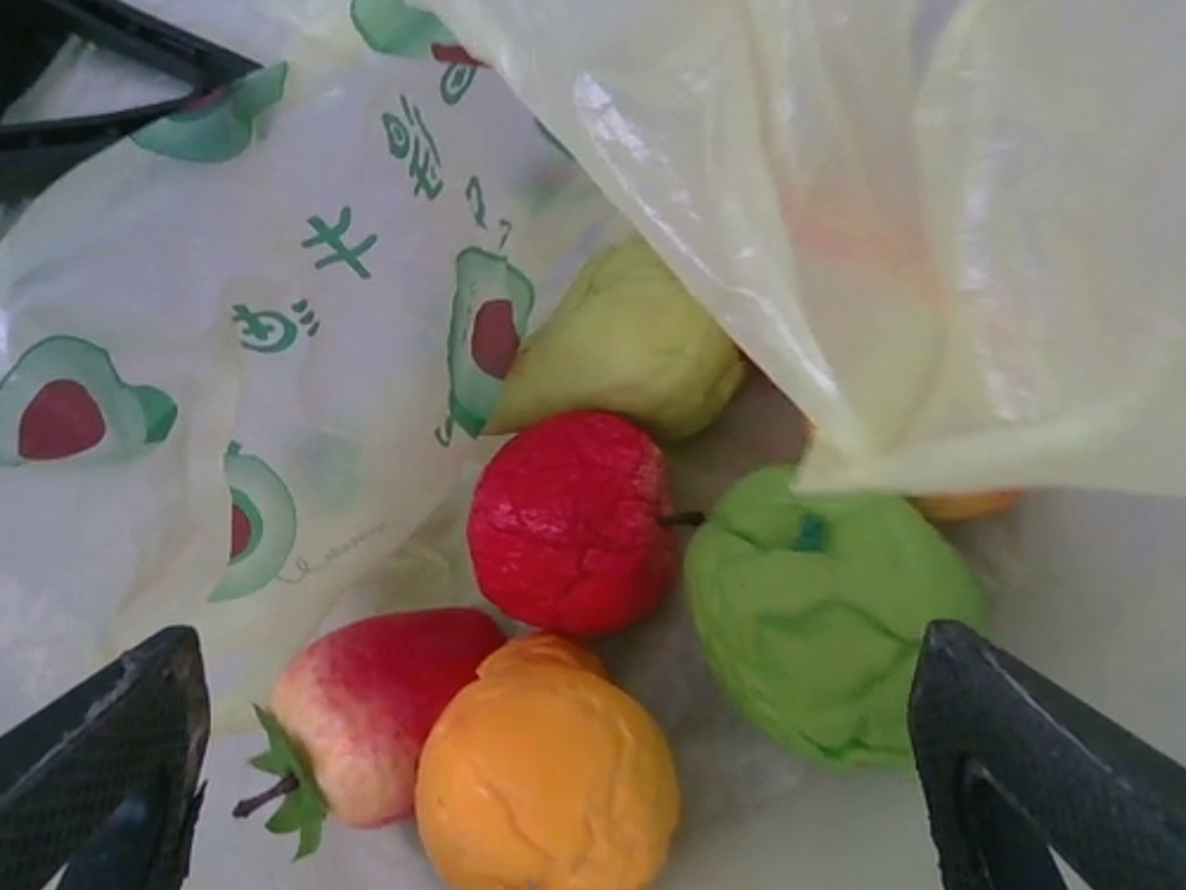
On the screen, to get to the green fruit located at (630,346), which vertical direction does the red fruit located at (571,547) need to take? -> up
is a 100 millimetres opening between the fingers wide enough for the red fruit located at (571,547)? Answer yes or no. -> yes
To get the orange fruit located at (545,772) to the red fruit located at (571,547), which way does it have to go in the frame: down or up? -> up
